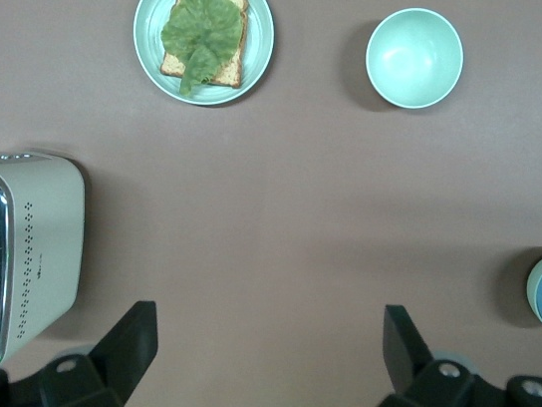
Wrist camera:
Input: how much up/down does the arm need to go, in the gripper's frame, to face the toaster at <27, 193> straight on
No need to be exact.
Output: 1in up.
